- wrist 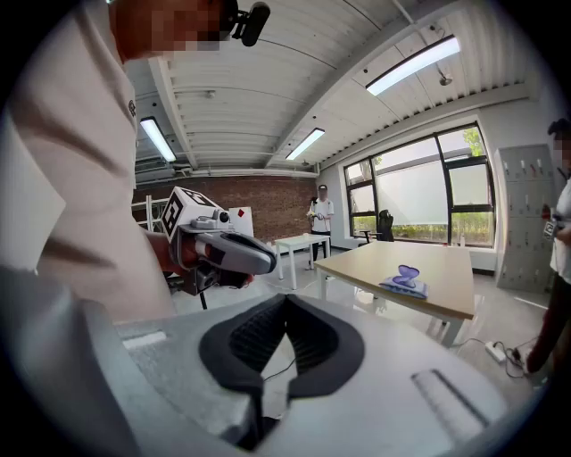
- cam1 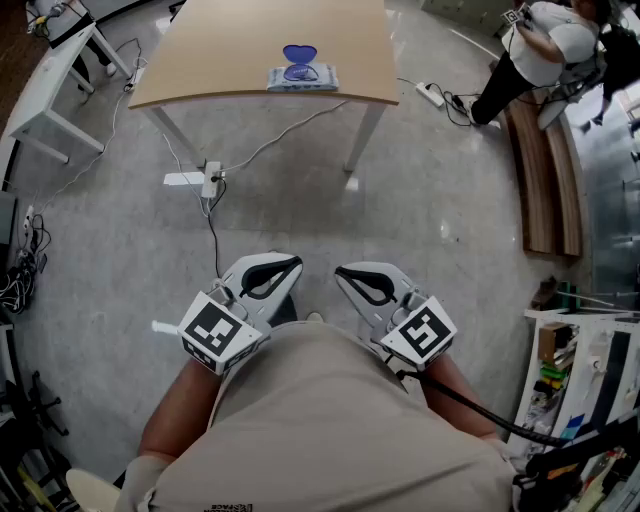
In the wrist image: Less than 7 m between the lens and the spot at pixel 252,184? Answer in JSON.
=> {"estimate": true}
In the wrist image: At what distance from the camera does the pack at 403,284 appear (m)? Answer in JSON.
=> {"estimate_m": 0.50}
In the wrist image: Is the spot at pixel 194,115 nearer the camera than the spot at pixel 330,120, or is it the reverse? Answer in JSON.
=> {"estimate": "spot at pixel 194,115"}
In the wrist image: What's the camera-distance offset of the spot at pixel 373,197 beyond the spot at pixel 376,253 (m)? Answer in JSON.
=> {"estimate_m": 2.36}
